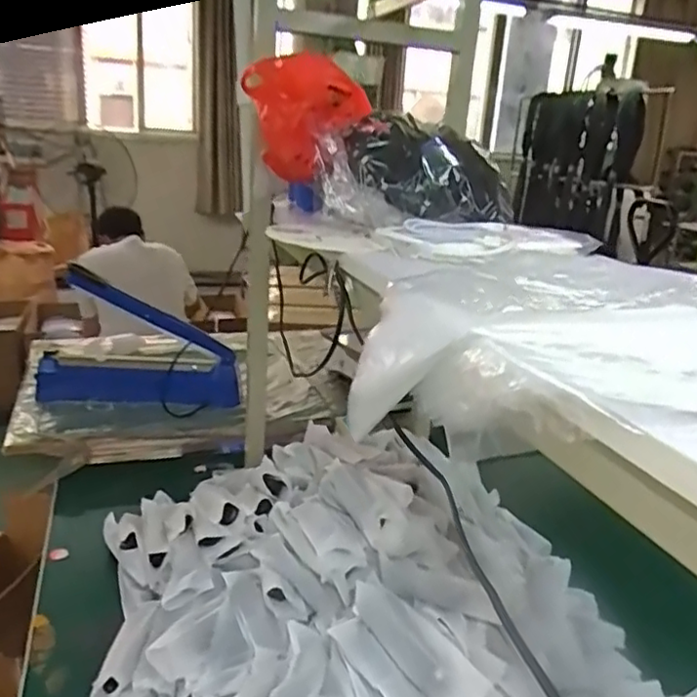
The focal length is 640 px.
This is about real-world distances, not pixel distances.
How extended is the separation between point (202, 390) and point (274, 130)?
64.5 cm

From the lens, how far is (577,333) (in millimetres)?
403

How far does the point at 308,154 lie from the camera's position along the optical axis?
86.6cm

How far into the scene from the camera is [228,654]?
0.698 m

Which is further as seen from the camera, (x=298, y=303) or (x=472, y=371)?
(x=298, y=303)

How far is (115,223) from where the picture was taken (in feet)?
7.414

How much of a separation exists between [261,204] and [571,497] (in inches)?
25.86

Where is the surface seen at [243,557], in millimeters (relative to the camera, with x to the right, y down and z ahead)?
(-136, 271, 833)

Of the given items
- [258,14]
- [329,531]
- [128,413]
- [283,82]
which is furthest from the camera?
[128,413]

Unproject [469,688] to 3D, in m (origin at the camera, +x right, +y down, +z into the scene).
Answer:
(0.109, 0.306, 0.580)

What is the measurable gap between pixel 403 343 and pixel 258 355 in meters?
0.750

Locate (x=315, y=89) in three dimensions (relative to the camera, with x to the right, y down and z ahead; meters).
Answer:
(-0.046, -0.365, 0.907)

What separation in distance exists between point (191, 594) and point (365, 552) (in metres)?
0.211

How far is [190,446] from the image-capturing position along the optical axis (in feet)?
3.990

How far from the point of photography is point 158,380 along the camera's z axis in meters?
1.280

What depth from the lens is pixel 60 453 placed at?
111.8cm

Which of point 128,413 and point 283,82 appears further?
point 128,413

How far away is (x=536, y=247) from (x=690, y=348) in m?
0.340

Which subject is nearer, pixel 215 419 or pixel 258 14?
pixel 258 14

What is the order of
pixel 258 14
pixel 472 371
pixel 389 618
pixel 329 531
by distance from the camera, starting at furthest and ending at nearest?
pixel 258 14 → pixel 329 531 → pixel 389 618 → pixel 472 371

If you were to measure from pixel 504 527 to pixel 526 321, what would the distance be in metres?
0.655

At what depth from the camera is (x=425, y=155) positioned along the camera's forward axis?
801 millimetres

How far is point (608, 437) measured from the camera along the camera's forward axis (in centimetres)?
30.9
